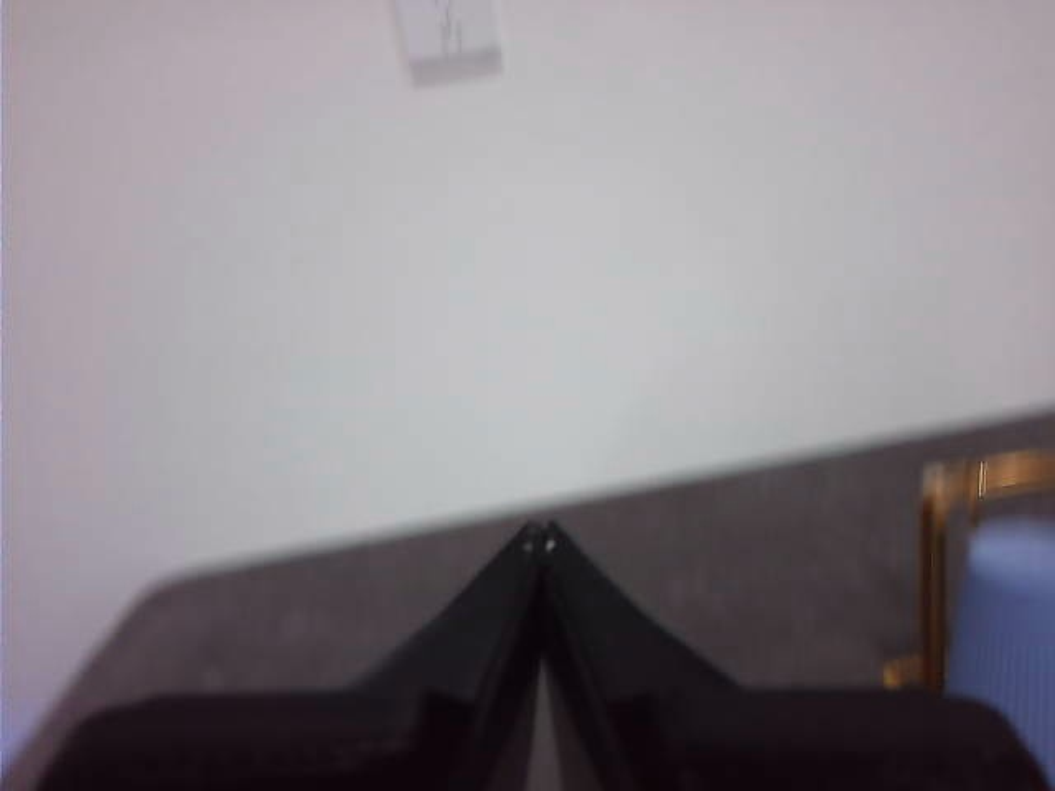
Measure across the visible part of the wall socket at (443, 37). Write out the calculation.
Physical size ≈ 8.9 cm
Edge pixels: (398, 44), (496, 31)
Apparent size = √((496 − 398)² + (44 − 31)²) = 99 px
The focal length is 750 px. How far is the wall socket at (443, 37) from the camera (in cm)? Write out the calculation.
Distance = focal length × physical size ÷ apparent size = 750 × 8.9 ÷ 99 = 67.4 cm
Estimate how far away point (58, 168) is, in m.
0.68
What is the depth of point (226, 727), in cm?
5.4
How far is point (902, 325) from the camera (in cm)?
79.0
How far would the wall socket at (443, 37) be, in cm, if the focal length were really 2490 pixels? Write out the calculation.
Distance = focal length × physical size ÷ apparent size = 2490 × 8.9 ÷ 99 = 223.8 cm
